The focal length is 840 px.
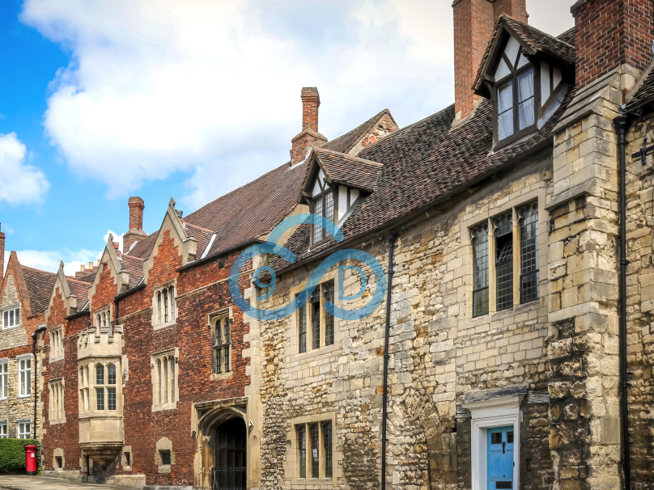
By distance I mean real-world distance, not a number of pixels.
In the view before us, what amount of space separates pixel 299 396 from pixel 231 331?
3888 mm

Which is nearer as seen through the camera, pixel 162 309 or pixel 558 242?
pixel 558 242

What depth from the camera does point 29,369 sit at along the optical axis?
3749 cm

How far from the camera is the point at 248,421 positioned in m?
22.9

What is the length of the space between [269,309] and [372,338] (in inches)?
202

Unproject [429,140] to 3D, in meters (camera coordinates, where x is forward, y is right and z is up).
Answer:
(21.29, 2.58, 2.64)

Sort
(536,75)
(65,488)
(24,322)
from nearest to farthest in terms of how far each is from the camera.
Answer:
(536,75), (65,488), (24,322)

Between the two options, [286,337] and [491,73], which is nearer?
[491,73]

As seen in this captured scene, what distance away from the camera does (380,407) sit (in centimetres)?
1798

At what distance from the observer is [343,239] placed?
19.8 m

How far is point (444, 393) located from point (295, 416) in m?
6.12

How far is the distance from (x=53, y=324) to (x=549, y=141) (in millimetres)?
27107

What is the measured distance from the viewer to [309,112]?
29910 millimetres

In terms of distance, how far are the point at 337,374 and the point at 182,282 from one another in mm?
8985

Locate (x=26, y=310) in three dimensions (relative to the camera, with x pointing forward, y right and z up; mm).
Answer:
(38544, -13956, -3022)

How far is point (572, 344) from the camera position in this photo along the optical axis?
12533 mm

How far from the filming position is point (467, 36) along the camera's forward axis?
2086 cm

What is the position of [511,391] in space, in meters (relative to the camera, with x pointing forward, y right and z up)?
(14.21, 3.13, -2.49)

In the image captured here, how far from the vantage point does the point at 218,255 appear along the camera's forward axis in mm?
25070

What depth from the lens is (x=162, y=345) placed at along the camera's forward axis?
2767 centimetres

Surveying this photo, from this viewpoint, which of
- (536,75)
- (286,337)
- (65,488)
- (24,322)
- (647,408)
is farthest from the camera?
(24,322)

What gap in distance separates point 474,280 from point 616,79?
4512 millimetres

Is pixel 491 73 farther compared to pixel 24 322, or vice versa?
pixel 24 322
